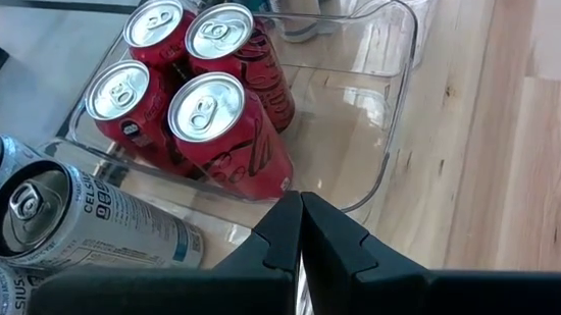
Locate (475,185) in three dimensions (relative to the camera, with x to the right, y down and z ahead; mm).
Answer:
(160, 23, 275)

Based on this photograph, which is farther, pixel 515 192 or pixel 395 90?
pixel 395 90

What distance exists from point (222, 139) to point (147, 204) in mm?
80

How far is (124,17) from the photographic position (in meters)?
1.87

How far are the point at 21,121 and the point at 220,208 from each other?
1971mm

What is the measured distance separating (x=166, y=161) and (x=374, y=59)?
235 mm

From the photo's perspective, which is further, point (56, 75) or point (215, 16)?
point (56, 75)

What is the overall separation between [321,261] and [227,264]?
2.6 centimetres

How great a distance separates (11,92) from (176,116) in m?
2.27

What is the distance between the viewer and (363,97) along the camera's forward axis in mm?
335

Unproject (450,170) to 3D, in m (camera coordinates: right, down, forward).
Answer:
(0.144, 0.011, 0.285)

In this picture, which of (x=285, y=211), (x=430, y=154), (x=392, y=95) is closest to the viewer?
(x=285, y=211)

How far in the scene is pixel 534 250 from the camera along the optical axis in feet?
0.81

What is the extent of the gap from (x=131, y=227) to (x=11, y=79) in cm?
236.7

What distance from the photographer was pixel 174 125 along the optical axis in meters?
0.21

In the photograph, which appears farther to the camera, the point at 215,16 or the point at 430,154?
the point at 430,154

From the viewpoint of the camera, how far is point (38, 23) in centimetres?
210.1

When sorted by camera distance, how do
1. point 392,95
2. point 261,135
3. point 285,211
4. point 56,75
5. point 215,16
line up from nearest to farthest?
point 285,211 < point 261,135 < point 215,16 < point 392,95 < point 56,75

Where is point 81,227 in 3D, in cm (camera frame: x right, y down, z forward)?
(-10.5, 3.7, 17.1)

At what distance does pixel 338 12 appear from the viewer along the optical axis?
0.39 metres

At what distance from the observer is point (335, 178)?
12.08 inches

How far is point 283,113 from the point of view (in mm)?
313

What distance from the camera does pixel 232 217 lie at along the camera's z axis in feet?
1.03
